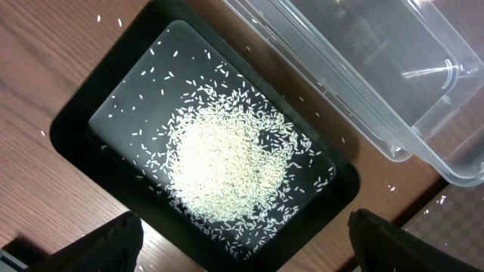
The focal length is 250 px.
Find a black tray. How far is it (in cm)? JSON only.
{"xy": [96, 161], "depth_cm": 26.6}
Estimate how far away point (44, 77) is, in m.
0.263
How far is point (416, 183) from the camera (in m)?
0.291
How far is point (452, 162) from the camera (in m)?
0.190
